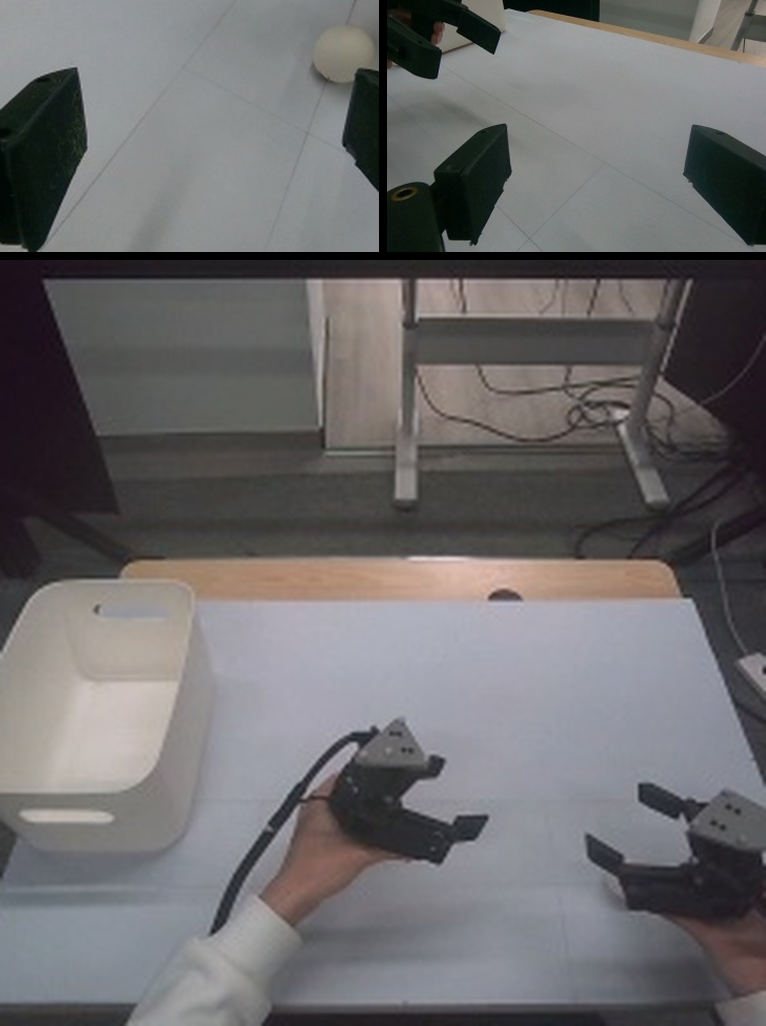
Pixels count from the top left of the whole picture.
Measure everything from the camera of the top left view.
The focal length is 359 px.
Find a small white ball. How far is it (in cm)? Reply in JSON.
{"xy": [341, 55], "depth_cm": 23.7}
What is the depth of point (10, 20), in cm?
23.4
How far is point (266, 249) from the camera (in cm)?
17.7
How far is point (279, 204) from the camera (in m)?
0.193
